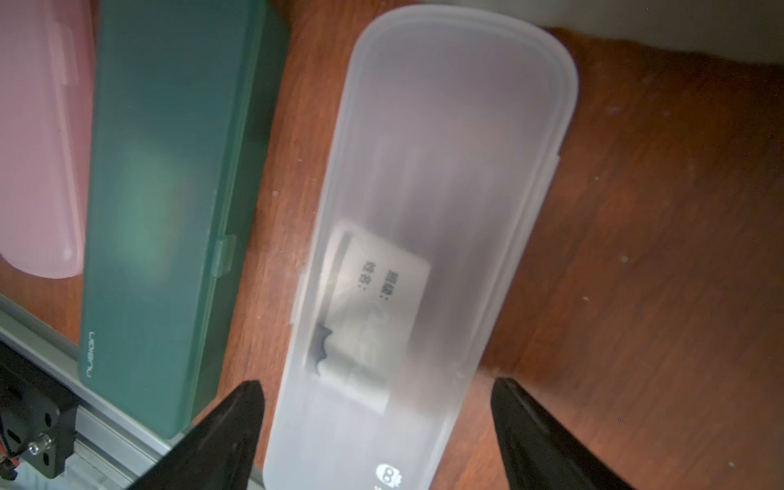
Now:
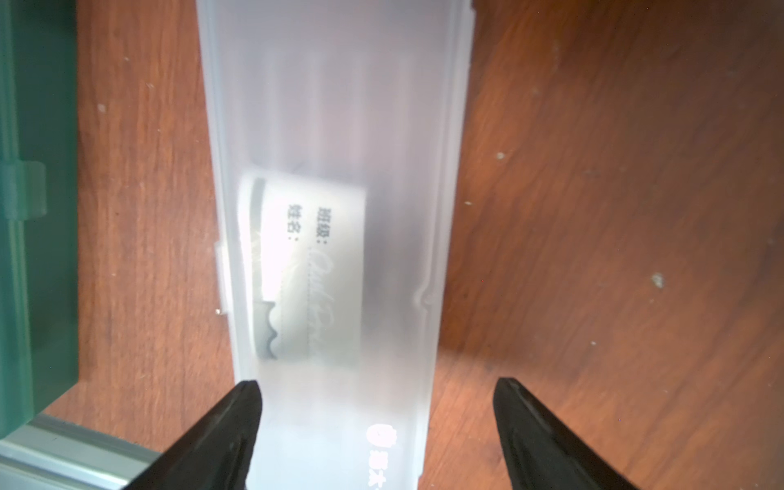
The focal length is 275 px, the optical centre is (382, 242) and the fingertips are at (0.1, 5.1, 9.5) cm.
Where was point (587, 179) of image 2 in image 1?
[725, 289]
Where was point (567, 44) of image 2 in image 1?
[706, 163]
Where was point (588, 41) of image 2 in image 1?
[728, 165]
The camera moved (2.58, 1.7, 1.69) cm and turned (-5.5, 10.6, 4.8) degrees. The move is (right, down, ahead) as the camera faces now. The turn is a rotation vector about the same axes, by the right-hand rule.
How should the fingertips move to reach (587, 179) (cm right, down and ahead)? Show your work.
In image 1: (725, 289)
Lens distortion: small, but non-square pixels can throw off triangulation
Estimated depth ≈ 9.7 cm
Right of the camera = (x − centre x) × depth ÷ focal length = (587 − 382) × 9.7 ÷ 275 = 7.2 cm
Down from the camera = (y − centre y) × depth ÷ focal length = (179 − 242) × 9.7 ÷ 275 = -2.2 cm
Offset = (right, down, depth) − fingertips = (7.2, -2.2, 9.7) − (0.1, 5.1, 9.5) = (7.1, -7.3, 0.2) cm
Between the fingers? no
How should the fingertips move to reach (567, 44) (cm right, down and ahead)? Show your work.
In image 1: (706, 163)
Lens distortion: small, but non-square pixels can throw off triangulation
Estimated depth ≈ 8.5 cm
Right of the camera ≈ 5.8 cm
Down from the camera ≈ -5.7 cm
Offset = (right, down, depth) − fingertips = (5.8, -5.7, 8.5) − (0.1, 5.1, 9.5) = (5.7, -10.8, -1.0) cm
Between the fingers? no
